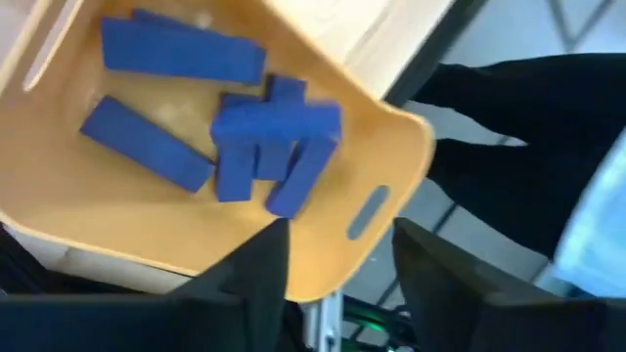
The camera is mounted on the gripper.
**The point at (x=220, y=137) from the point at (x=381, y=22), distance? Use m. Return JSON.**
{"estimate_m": 0.16}

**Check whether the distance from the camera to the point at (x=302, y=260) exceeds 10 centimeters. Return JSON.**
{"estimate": true}

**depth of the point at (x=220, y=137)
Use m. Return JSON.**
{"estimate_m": 0.21}

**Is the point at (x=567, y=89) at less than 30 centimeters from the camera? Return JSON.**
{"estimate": false}

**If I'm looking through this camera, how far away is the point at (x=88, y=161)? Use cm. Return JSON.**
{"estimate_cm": 17}

